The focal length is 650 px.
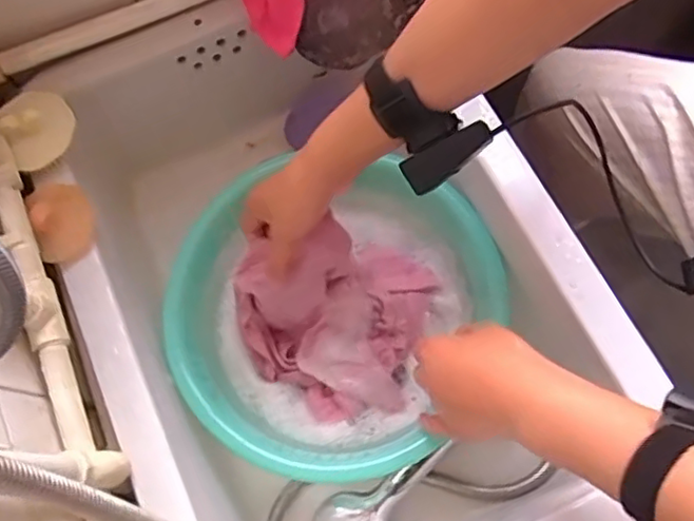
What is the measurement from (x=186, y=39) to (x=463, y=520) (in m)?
0.54

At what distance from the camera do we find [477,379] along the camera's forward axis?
453 millimetres

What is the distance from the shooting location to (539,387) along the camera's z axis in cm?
42.6

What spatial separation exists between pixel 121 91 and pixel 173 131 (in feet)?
0.31

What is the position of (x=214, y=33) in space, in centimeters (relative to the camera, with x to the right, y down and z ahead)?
(-13.0, -22.4, 64.1)

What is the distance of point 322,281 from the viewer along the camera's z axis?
2.026 feet

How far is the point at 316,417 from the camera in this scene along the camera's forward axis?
2.088 ft

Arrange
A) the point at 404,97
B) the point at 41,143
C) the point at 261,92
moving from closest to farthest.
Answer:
the point at 404,97 < the point at 41,143 < the point at 261,92

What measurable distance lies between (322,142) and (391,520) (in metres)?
0.36

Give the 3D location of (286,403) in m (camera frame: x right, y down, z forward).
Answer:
(-0.060, 0.141, 0.644)

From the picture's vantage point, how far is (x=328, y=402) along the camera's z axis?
641 mm

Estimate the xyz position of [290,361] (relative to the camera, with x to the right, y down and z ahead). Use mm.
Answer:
(-57, 102, 660)

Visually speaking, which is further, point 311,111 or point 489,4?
point 311,111

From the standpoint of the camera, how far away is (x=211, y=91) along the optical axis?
70.7 centimetres

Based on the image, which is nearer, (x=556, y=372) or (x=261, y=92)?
(x=556, y=372)

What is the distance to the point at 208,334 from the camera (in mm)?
643

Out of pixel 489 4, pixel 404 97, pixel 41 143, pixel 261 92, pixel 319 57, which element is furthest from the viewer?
pixel 261 92

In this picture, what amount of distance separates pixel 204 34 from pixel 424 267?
321 millimetres

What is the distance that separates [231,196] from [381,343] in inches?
8.08

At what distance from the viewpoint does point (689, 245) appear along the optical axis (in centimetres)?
61.6

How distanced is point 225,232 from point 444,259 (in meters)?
0.22

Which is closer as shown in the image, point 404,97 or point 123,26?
point 404,97

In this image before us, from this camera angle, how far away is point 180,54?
25.31 inches
